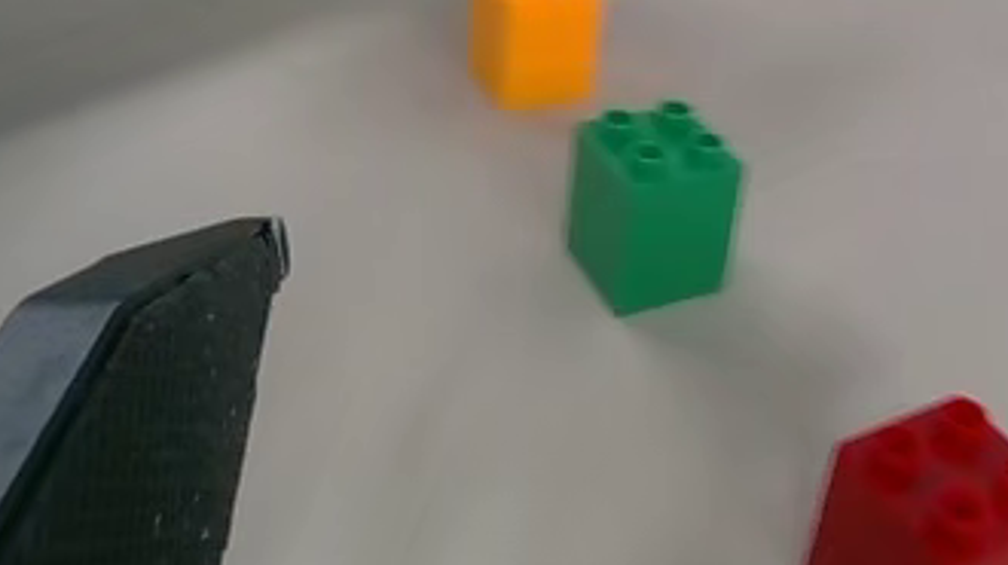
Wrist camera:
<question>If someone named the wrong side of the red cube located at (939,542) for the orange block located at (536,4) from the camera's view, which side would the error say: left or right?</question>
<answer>Right.</answer>
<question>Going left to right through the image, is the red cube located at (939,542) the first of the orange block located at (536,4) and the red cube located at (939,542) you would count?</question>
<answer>No.</answer>
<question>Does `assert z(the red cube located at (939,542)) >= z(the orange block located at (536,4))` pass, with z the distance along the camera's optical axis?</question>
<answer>No.</answer>
